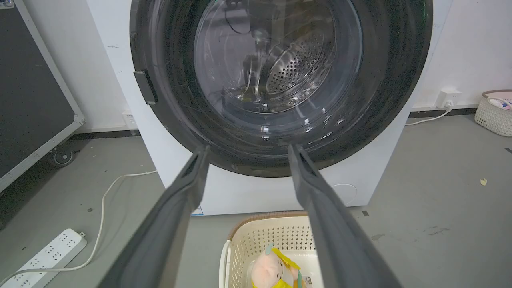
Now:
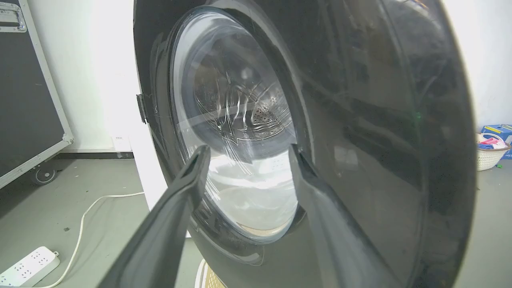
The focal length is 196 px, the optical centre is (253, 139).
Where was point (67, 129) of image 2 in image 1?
[77, 110]
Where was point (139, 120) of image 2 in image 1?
[142, 101]
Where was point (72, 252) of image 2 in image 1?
[97, 232]
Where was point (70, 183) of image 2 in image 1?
[88, 164]
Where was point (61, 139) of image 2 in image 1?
[72, 120]
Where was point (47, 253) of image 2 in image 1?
[73, 235]
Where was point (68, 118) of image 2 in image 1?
[76, 98]
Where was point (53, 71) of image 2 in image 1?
[51, 49]
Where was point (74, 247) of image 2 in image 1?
[98, 227]
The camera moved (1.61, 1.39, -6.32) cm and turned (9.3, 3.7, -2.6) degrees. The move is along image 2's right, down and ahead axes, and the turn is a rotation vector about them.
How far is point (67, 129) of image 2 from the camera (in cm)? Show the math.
Match in image 1: (77, 110)
Lens distortion: too large to triangulate
Depth ≈ 96.1 cm
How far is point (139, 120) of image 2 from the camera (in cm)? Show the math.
Match in image 1: (142, 101)
Lens distortion: small
With the camera's turn undone = (142, 101) rotated by (-9.3, -3.7, 2.6) degrees = (128, 127)
Shift in x = 128 - 139 = -11 px
Pixels from centre = 128 - 253 = -125 px
Depth = (focal length * move right - pixels from centre * move ahead) / shift = (196 * 1.61 - (-125) * (-6.32)) / (-11) = (315.56 - 790) / (-11) = -474.44 / (-11) = 43.1 cm
